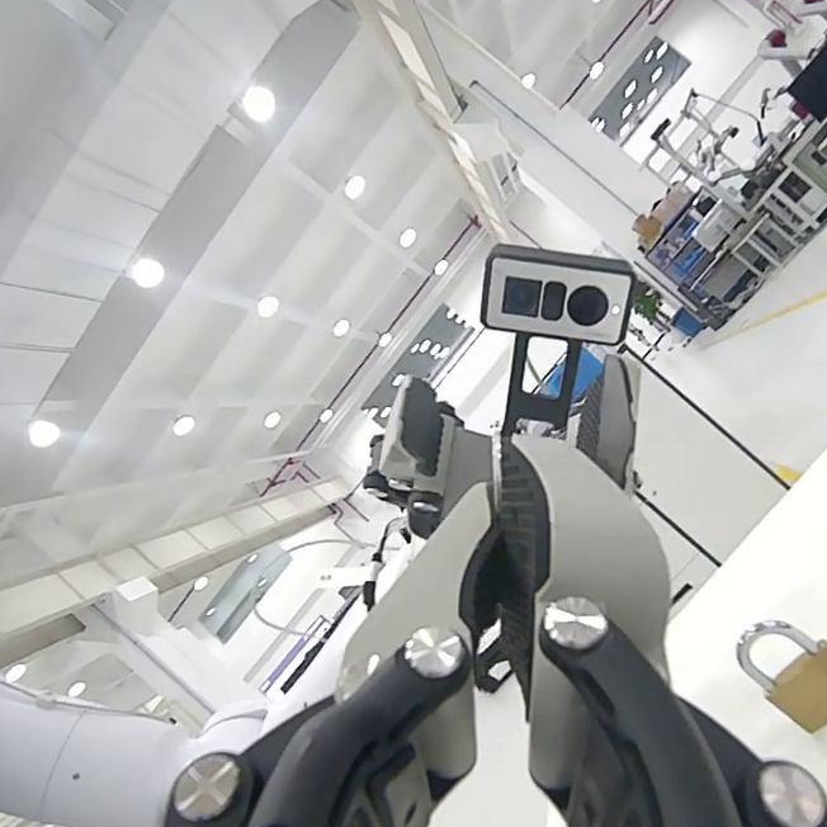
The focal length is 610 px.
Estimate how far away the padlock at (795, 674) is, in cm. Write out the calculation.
Actual span ~ 4.2 cm
Endpoints: (772, 703), (822, 641)
Apparent span = sqrt((822 - 772)**2 + (703 - 641)**2) = 80 px
Depth = focal length * actual span / apparent span = 610 * 4.2 / 80 = 32.0 cm
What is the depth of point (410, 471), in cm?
21.9
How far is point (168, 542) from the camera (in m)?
5.901
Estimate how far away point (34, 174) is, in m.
3.088
